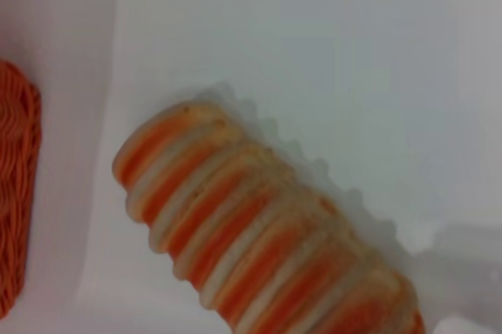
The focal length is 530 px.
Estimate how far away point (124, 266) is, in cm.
25.7
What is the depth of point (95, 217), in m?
0.264
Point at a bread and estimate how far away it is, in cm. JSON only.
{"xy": [307, 297], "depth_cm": 17.6}
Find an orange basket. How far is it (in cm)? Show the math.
Location: (20, 99)
Edge pixels: (20, 71), (20, 291)
Apparent size = 291 - 71 = 220 px
Actual size ~ 11.2 cm
Depth = focal length * actual size / apparent size = 530 * 11.2 / 220 = 27.0 cm
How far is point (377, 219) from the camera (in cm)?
20.8
